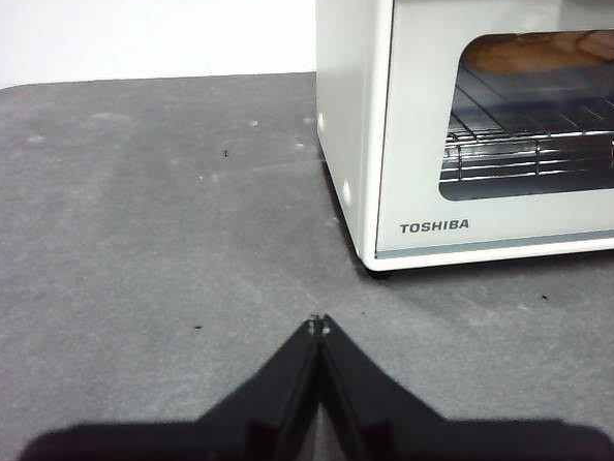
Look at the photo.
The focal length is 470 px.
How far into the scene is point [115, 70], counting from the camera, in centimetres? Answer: 67.4 cm, roughly.
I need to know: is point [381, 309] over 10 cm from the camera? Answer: Yes.
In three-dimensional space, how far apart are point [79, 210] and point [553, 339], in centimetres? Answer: Roughly 35.6 cm.
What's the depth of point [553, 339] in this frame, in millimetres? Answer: 261 mm or so.
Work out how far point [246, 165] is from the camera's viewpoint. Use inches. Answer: 17.6 in from the camera.
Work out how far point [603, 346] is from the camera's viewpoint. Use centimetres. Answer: About 25.5 cm.
